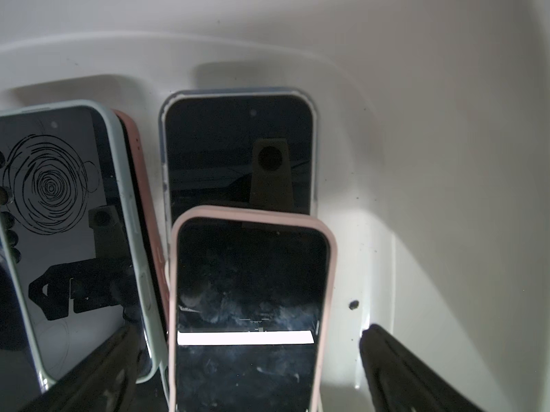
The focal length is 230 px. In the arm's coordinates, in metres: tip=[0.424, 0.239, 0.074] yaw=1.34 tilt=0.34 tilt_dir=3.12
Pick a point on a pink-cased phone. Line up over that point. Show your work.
Pink-cased phone: pixel (249, 304)
Where the gripper would land: (255, 316)
Gap right in the picture ≈ -0.003 m
Gap up in the picture ≈ 0.007 m
Picture right, in the arm's axes = (cos(yaw), sin(yaw)) = (cos(1.34), sin(1.34)) = (0.229, 0.973)
Picture up, in the arm's axes = (-sin(yaw), cos(yaw)) = (-0.973, 0.229)
Move = gap right × picture right + gap up × picture up = -0.003 × (0.229, 0.973) + 0.007 × (-0.973, 0.229) = (-0.007, -0.001) m
New position = tip + move = (0.424, 0.239) + (-0.007, -0.001) = (0.417, 0.238) m
Distance to move = √((-0.007)² + (-0.001)²) = 0.007 m
Lined up before the move (within 0.02 m)? 0.007 < 0.02, so yes
